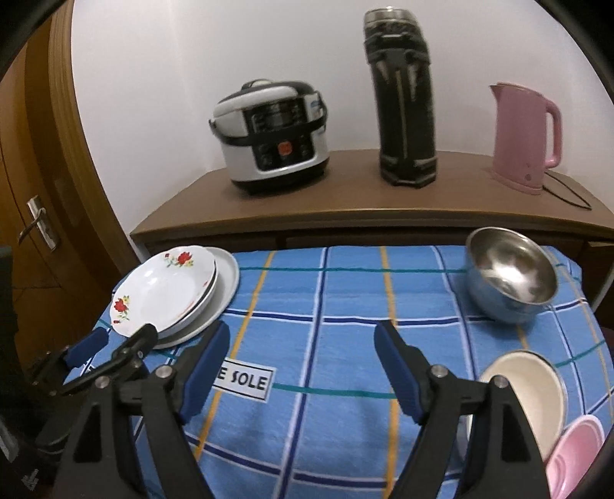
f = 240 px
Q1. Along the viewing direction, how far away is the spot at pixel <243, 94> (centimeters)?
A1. 30.6 centimeters

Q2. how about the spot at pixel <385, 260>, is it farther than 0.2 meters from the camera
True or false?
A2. true

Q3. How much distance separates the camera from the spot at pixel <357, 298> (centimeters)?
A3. 25.4 centimeters

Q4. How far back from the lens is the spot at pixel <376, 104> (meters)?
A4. 0.331 meters

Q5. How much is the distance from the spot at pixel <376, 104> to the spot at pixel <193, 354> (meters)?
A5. 0.440 meters

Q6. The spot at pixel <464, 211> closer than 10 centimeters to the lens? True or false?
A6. false

